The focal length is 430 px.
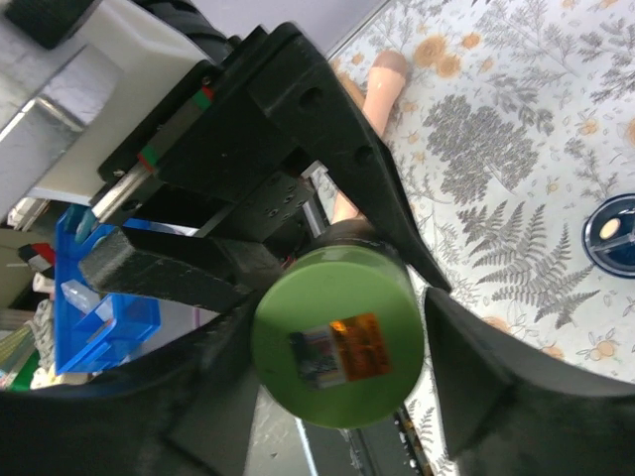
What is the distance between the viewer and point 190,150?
0.430 ft

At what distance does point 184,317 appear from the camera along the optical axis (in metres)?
0.721

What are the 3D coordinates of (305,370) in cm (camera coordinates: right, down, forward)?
(-0.3, 3.6, 11.6)

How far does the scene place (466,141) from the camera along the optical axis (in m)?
0.476

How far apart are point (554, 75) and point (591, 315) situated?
249 millimetres

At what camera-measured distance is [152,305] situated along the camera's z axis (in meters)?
0.762

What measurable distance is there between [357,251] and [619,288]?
1.096ft

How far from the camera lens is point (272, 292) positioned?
11.5 cm

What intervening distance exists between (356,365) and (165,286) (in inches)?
3.00

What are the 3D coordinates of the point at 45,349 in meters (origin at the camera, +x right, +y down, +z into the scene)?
(-1.017, 0.419, 1.669)

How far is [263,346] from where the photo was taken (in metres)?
0.117

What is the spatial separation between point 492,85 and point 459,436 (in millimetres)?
466

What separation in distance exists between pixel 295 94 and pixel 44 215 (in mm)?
1488

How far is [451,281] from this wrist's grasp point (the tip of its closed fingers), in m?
0.326

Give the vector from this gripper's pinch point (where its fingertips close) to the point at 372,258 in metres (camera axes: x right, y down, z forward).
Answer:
(0.005, -0.014, -0.028)

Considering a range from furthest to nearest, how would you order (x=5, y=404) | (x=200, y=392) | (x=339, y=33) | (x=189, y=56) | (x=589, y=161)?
(x=339, y=33) → (x=589, y=161) → (x=189, y=56) → (x=200, y=392) → (x=5, y=404)

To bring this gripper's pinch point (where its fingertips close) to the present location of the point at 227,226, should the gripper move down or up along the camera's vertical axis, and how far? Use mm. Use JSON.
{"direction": "up", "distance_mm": 24}

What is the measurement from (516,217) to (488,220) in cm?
2.8

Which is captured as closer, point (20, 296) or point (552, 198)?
point (552, 198)

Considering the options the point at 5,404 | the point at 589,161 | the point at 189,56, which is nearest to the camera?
the point at 5,404

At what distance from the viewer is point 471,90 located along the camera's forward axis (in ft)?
1.599

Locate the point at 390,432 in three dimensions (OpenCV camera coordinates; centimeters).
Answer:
(7.8, 20.6, 44.5)

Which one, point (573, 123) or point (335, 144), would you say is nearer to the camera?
point (335, 144)

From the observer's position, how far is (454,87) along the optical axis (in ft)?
1.651

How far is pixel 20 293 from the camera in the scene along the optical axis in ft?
7.700

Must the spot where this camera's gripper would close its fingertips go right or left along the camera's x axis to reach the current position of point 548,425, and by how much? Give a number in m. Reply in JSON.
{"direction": "right", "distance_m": 0.019}

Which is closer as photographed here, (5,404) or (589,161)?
(5,404)
